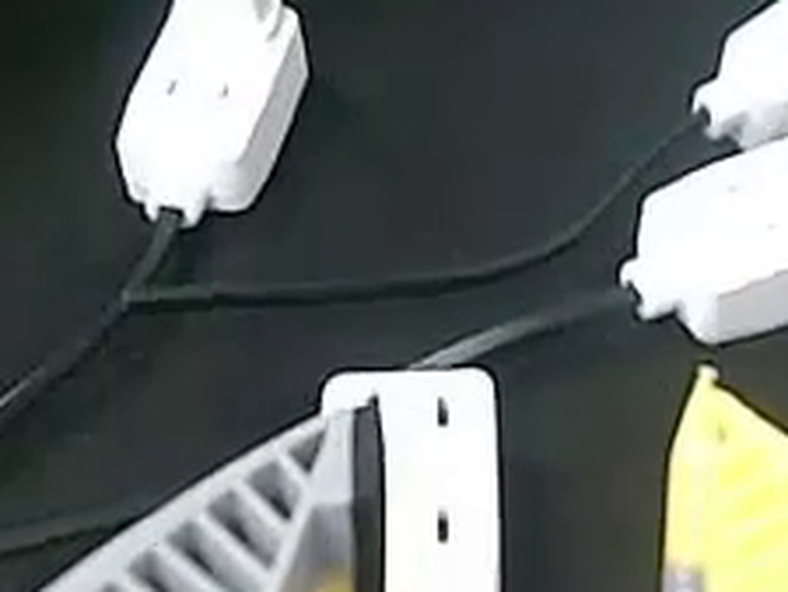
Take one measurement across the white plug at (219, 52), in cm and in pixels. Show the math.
Real size ≈ 3.2 cm
Edge pixels: (158, 37), (304, 74)
Size in the image = √((304 − 158)² + (74 − 37)²) = 151 px
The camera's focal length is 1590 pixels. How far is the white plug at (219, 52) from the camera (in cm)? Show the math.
Depth = focal length × real size ÷ size in the image = 1590 × 3.2 ÷ 151 = 33.7 cm
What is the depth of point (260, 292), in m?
0.308
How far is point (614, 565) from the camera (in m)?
0.266
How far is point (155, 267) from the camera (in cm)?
31.1
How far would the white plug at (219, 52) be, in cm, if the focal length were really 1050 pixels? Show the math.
Depth = focal length × real size ÷ size in the image = 1050 × 3.2 ÷ 151 = 22.3 cm
